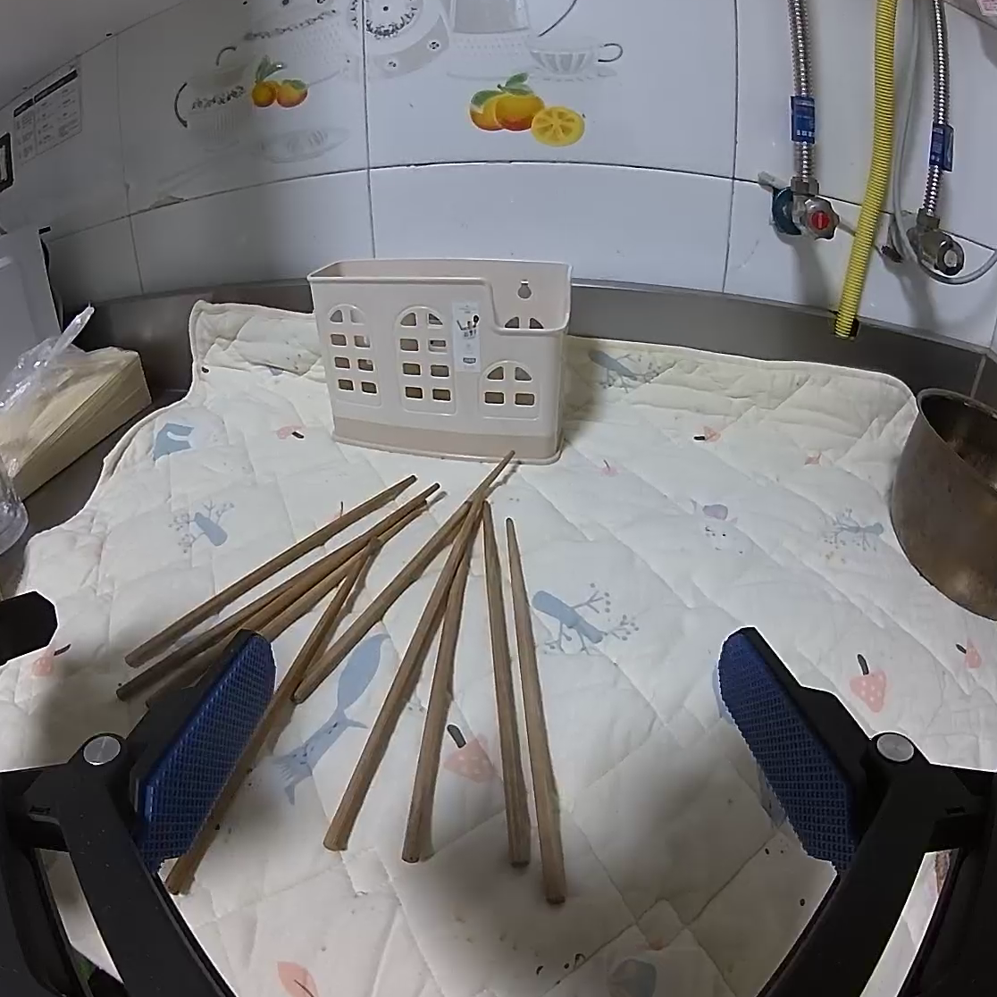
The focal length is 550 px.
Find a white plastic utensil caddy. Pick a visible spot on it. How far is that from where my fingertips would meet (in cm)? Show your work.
Where the fingertips would meet: at (495, 631), depth ≈ 12.9 cm
White plastic utensil caddy: at (440, 354), depth ≈ 38.6 cm
Forward = object depth - fingertip depth = 38.6 - 12.9 = 25.7 cm
Right of the fingertips ≈ -3.7 cm
Down from the fingertips ≈ -12.7 cm
Total distance = sqrt(forward^2 + right^2 + down^2) = sqrt(25.7^2 + (-3.7)^2 + (-12.7)^2) = 28.9 cm
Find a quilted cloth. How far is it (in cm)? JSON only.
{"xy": [714, 495], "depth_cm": 38.5}
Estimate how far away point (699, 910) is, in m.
0.152
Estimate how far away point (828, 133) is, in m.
0.342
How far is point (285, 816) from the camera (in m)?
0.192
